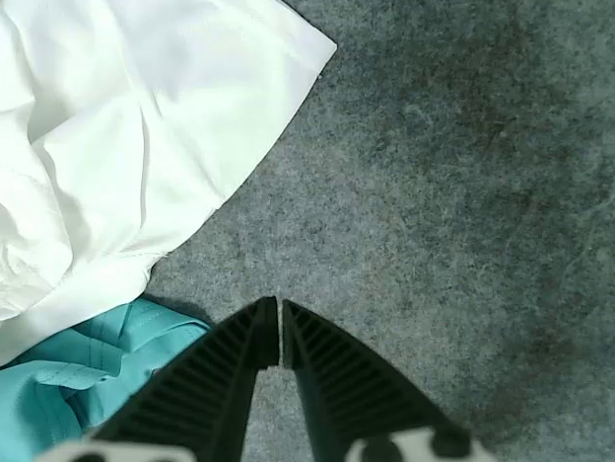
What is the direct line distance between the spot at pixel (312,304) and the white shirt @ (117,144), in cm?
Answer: 12.7 centimetres
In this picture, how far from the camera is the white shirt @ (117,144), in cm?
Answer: 21.1 centimetres
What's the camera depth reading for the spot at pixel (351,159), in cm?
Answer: 21.3 centimetres
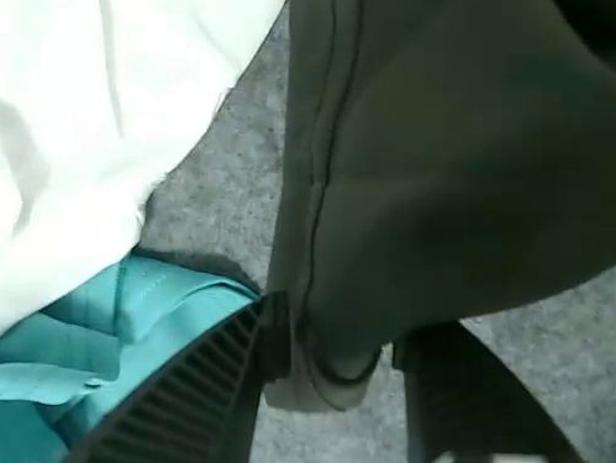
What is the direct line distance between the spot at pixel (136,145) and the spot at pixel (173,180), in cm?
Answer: 1.5 centimetres
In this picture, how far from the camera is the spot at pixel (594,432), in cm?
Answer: 19.5 centimetres
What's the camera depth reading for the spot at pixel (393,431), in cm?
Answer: 19.9 centimetres
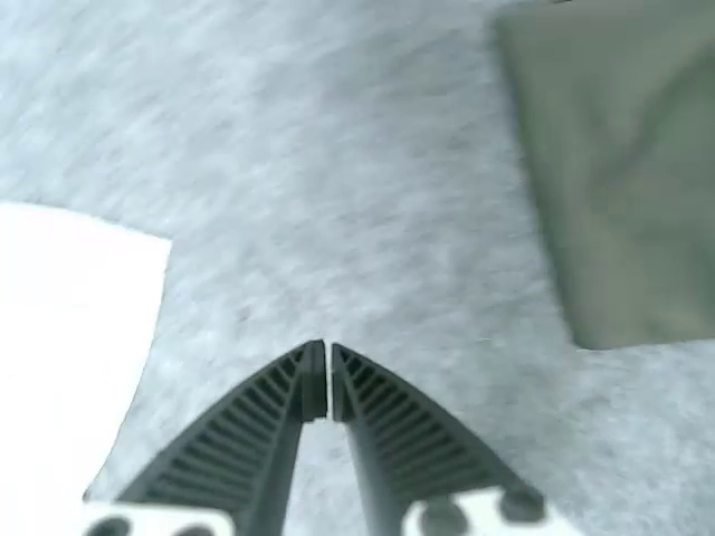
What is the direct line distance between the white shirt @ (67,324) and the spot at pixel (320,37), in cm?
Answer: 18.1 centimetres
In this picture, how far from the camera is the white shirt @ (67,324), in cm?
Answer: 25.2 centimetres
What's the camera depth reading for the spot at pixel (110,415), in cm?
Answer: 26.6 centimetres
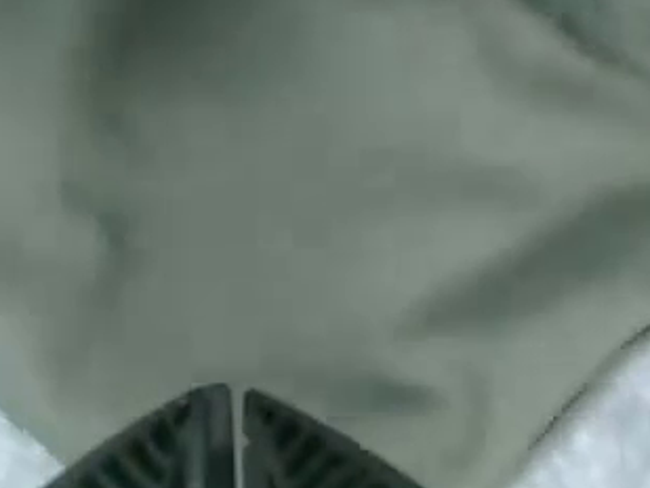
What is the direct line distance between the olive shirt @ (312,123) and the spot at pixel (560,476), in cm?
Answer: 9.6 centimetres
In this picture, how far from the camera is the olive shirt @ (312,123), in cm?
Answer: 17.6 centimetres
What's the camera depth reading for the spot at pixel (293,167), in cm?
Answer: 18.0 centimetres
